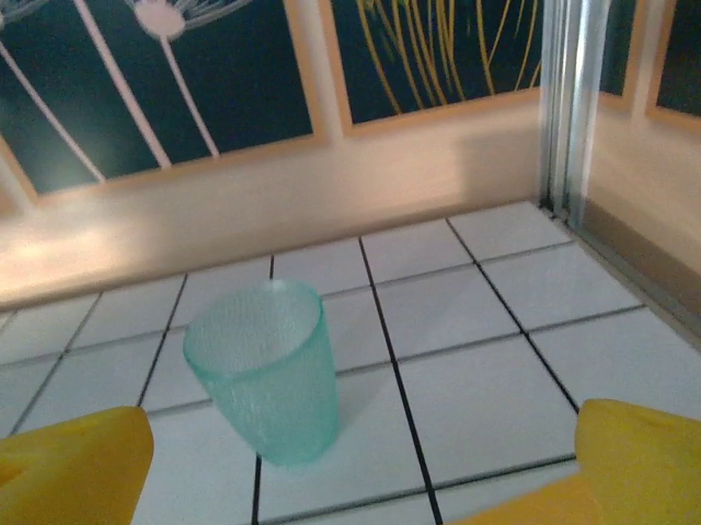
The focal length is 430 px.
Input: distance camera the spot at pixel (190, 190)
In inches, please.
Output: 18.9 in
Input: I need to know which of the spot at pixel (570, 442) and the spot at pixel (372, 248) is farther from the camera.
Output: the spot at pixel (372, 248)
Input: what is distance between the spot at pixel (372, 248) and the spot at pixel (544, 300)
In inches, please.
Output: 7.2 in
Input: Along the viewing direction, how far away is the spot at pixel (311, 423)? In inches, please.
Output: 9.5 in
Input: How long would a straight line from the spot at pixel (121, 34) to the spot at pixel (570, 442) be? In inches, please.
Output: 19.4 in
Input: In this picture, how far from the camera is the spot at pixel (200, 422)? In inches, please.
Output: 12.1 in
